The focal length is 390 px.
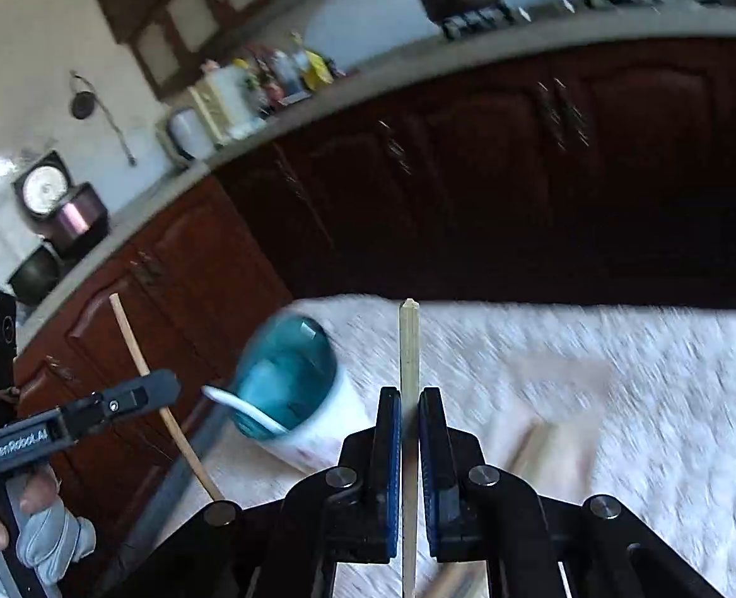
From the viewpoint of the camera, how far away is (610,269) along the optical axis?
84.8 cm

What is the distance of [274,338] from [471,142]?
0.674m

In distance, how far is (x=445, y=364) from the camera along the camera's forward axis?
1.311ft

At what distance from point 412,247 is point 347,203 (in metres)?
0.238

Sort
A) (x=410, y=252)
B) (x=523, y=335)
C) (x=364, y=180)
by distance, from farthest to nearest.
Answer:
(x=410, y=252) > (x=364, y=180) > (x=523, y=335)

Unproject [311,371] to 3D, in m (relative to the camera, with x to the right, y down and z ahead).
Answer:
(-0.057, 0.073, 0.384)

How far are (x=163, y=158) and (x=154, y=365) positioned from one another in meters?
1.078

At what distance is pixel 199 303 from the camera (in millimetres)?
1323

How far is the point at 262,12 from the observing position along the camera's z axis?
43.96 inches

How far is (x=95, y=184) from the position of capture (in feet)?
4.611

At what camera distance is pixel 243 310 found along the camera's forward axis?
4.857ft

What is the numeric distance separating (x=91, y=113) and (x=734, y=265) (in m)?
2.431

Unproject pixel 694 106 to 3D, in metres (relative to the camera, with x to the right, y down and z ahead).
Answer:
(0.622, -0.383, 0.485)

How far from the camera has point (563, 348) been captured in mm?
324

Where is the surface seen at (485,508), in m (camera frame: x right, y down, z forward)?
(0.023, 0.043, 0.070)

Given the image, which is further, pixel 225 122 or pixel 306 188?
pixel 225 122

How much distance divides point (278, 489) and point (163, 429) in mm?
1066

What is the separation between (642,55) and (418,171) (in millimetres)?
613

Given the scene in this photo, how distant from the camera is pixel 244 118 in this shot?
55.67 inches

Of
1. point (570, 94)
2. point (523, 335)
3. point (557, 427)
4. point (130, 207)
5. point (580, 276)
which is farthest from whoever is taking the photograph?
point (130, 207)

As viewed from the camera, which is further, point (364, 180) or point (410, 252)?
point (410, 252)

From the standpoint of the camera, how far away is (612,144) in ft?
2.129

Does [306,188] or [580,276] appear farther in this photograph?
[306,188]
